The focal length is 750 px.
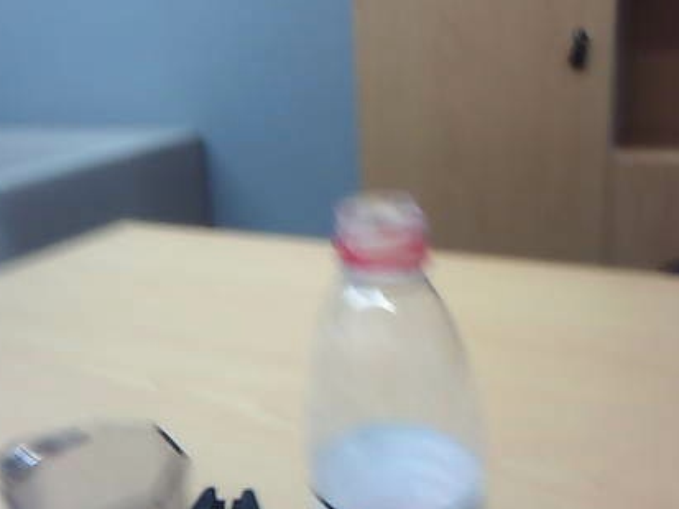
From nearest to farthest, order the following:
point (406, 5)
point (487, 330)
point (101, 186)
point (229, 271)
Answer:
point (487, 330) < point (229, 271) < point (406, 5) < point (101, 186)

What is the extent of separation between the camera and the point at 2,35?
2472 mm

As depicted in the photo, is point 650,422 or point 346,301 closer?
point 346,301

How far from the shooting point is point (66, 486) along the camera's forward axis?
1.180 feet

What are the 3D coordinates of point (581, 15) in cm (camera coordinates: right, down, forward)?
(42.4, -42.1, 133.2)

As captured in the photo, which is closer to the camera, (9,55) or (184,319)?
(184,319)

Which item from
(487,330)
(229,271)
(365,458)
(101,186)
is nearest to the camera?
(365,458)

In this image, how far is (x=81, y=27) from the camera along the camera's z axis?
231.2 cm

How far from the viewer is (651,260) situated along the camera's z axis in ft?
4.596

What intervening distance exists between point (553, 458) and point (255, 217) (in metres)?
1.807

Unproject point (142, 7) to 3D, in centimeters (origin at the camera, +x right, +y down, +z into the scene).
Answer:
(-58.8, -73.8, 218.5)

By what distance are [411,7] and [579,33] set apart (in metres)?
0.315

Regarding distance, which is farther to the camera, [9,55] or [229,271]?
[9,55]

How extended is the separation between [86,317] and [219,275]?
0.172 metres

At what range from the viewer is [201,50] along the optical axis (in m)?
2.142

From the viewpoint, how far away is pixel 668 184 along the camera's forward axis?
135.2cm

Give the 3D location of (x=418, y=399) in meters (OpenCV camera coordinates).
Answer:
(0.025, 0.047, 0.244)

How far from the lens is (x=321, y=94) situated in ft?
6.611

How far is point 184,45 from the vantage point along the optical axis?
7.098 ft

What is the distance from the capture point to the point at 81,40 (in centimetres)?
233.0

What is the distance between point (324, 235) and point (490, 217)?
2.407 ft

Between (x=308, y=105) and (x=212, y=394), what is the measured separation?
1.525 meters

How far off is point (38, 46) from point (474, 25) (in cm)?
162.4
